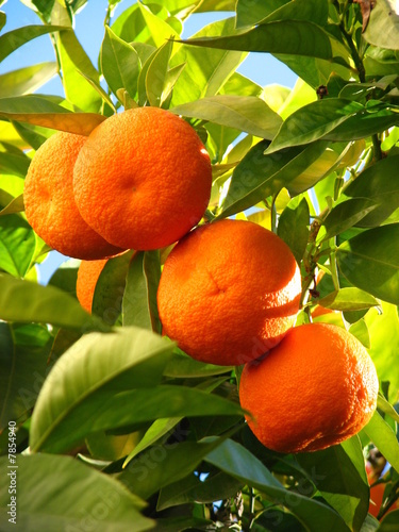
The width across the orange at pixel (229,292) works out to 0.07m.
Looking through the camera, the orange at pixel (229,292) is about 0.54m away.
